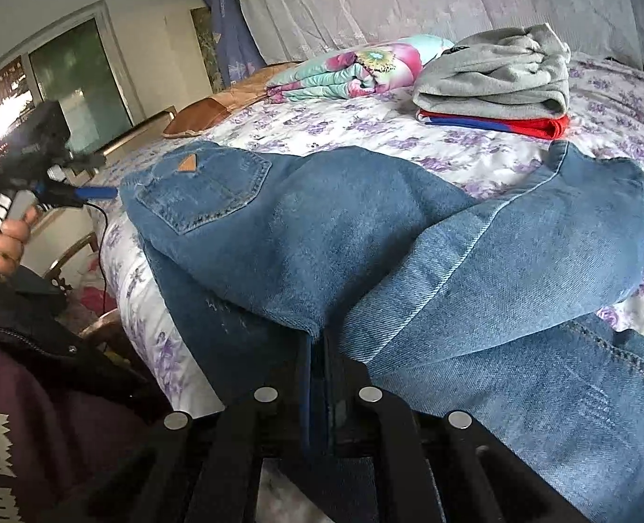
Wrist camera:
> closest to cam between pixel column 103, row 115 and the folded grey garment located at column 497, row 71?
The folded grey garment located at column 497, row 71
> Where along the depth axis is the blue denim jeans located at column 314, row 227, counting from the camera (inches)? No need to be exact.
About 6 inches
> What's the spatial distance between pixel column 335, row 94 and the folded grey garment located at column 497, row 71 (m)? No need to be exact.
About 0.41 meters
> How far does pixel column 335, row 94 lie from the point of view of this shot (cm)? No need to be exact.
About 59 centimeters
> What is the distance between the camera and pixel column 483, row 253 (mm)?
About 121 millimeters
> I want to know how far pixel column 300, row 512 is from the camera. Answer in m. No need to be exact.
About 0.08 meters
